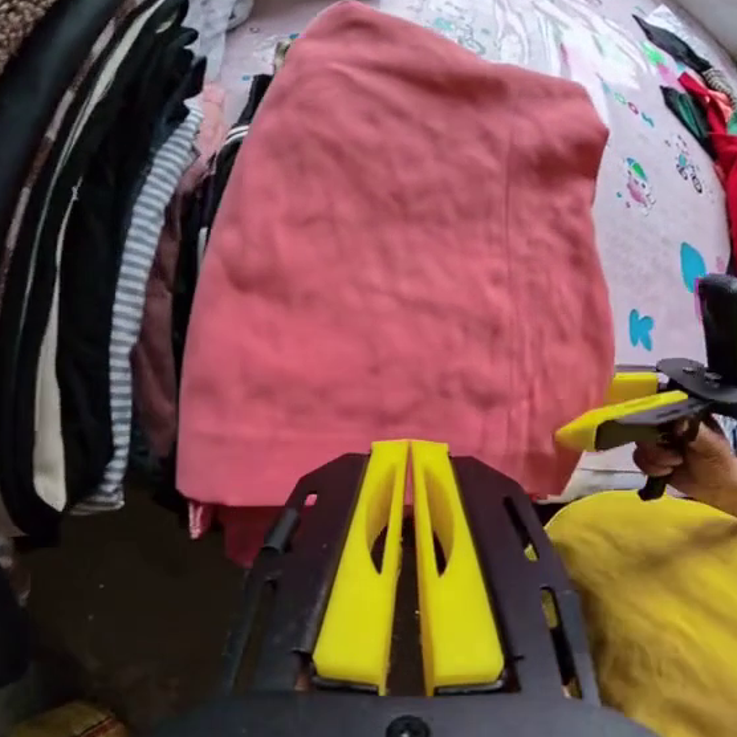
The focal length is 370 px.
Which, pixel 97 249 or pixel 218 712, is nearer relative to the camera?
pixel 218 712

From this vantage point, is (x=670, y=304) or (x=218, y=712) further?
(x=670, y=304)

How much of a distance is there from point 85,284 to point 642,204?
0.945 m

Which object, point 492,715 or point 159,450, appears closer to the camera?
point 492,715

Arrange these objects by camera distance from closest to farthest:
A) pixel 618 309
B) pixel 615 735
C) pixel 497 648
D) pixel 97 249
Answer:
pixel 615 735 < pixel 497 648 < pixel 97 249 < pixel 618 309

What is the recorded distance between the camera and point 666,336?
65.4 cm

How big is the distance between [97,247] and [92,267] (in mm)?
12

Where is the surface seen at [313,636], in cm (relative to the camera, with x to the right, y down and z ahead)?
(-1.1, 5.0, 5.8)

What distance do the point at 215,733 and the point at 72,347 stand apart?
0.221 metres

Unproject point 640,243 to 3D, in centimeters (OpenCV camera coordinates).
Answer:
(55.5, -29.4, 64.7)

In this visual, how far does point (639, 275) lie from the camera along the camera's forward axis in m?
0.640

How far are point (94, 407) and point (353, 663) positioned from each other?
8.77 inches

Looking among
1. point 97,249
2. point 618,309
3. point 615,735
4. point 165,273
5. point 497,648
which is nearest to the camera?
point 615,735

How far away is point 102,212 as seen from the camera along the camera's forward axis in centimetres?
18.8

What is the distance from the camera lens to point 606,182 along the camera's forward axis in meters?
0.631

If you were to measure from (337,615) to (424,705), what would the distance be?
0.027m

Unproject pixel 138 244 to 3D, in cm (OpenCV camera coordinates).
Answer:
(-15.9, -9.3, 23.2)

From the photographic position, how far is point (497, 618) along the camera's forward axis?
0.196 feet

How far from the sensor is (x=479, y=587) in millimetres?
67

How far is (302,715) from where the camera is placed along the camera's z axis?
3.9 cm

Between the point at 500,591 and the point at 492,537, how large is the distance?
1.6 centimetres

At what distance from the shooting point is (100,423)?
0.659 feet

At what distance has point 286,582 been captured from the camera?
0.229 feet
